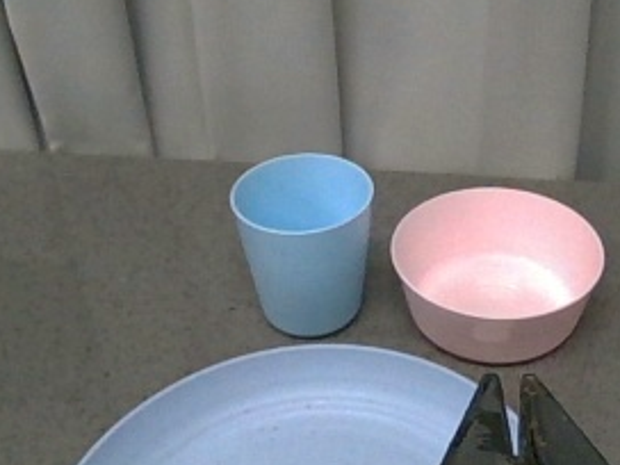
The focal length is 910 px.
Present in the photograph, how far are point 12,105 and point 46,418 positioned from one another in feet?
0.979

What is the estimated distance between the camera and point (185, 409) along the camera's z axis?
457 millimetres

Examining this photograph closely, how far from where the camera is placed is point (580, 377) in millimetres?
484

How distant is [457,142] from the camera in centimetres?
64.7

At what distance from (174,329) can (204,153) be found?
0.196 meters

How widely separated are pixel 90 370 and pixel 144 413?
88 millimetres

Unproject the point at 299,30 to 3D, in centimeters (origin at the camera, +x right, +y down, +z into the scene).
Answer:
(-0.6, -13.5, 60.8)

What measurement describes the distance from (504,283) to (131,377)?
224mm

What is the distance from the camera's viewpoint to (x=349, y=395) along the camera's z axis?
1.531 ft

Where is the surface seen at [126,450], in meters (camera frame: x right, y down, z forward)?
(-0.084, 0.101, 0.438)

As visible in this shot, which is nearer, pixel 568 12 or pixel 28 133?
pixel 568 12

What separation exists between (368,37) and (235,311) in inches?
8.28

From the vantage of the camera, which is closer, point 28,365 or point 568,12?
point 28,365

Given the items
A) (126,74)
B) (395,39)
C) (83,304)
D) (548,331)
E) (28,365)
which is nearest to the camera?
(548,331)

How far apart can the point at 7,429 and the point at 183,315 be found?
11.5 centimetres

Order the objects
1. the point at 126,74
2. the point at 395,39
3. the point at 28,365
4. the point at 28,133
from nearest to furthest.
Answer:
the point at 28,365 < the point at 395,39 < the point at 126,74 < the point at 28,133

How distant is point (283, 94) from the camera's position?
64.4 centimetres

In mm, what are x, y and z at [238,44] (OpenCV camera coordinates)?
(-48, -128, 621)

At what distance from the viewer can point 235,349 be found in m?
0.525

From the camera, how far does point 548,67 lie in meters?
0.600

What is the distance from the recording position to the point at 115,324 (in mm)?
553

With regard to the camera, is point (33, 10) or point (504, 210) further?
point (33, 10)

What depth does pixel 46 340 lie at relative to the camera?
0.545 meters
